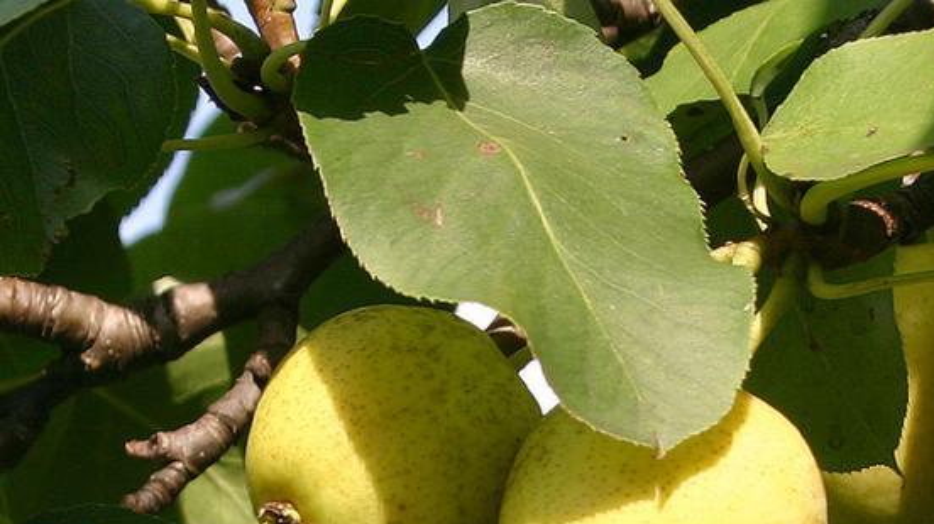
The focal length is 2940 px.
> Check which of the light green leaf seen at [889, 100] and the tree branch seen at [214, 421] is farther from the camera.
I think the tree branch.
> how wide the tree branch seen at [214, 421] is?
The tree branch seen at [214, 421]: about 9mm.
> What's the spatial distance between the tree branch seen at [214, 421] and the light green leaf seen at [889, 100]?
It comes to 186mm.
